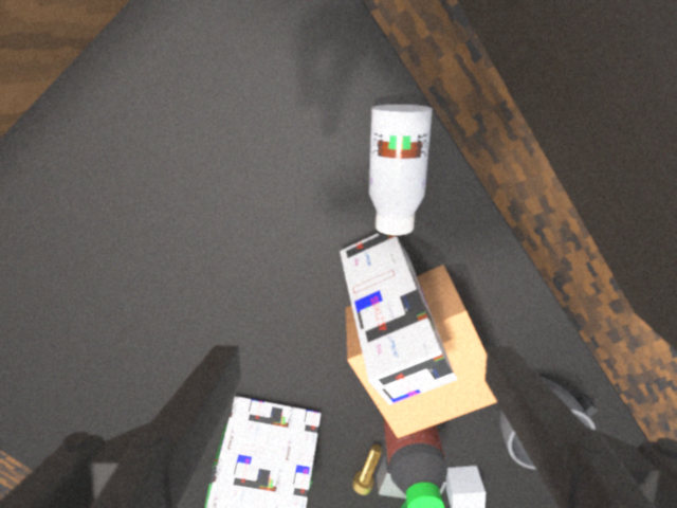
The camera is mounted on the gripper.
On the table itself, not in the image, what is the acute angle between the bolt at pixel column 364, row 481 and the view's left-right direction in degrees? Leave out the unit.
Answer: 76
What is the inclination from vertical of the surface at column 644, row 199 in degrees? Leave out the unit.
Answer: 0
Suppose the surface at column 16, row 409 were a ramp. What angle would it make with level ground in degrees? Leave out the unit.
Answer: 0
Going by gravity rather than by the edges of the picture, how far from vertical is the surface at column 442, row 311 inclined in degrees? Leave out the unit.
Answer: 0
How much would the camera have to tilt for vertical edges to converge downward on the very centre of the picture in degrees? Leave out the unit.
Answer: 26
